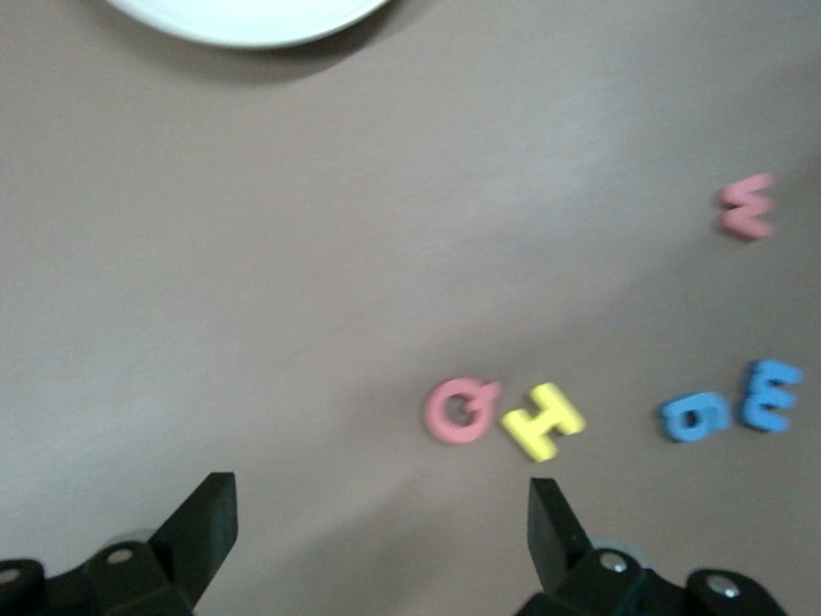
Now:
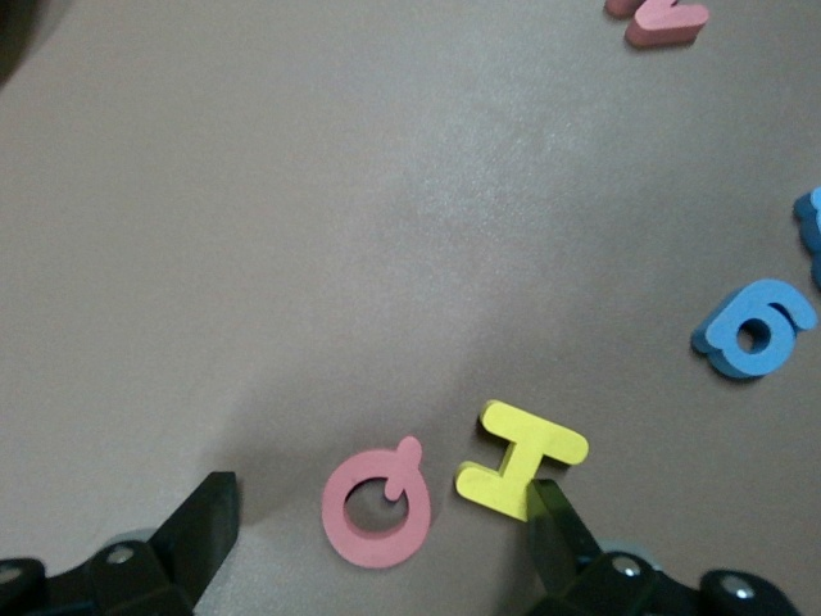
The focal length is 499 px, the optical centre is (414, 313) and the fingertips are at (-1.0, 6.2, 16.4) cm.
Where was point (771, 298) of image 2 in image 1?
[712, 404]
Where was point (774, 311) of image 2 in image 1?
[710, 411]
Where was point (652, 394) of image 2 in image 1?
[623, 423]
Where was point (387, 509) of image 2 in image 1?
[462, 414]
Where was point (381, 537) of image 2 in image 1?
[454, 427]
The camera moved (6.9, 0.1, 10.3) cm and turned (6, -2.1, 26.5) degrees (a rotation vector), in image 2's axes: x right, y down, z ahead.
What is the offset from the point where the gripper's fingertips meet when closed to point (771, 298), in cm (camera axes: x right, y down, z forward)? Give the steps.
Same point in image 1: (712, 404)
Lens distortion: small, but the shift is too small to rely on once the turn is undone
Depth: about 15.3 cm
Right of the camera: about 11.1 cm
Down from the camera: about -0.5 cm
From the fingertips = (right, down, depth) - fingertips = (11.1, -0.5, 15.3) - (-1.0, 6.2, 16.4) = (12.1, -6.7, -1.1) cm
Would closing now pinch that exact spot? no
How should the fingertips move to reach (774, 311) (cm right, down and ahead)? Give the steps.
Same point in image 1: (710, 411)
Lens distortion: small, but the shift is too small to rely on once the turn is undone
Depth: about 15.2 cm
Right of the camera = (x - centre x) * depth / focal length = (774 - 414) * 15.2 / 499 = 11.0 cm
Down from the camera = (y - centre y) * depth / focal length = (311 - 313) * 15.2 / 499 = -0.1 cm
From the fingertips = (right, down, depth) - fingertips = (11.0, -0.1, 15.2) - (-1.0, 6.2, 16.4) = (12.0, -6.3, -1.2) cm
Would closing now pinch that exact spot? no
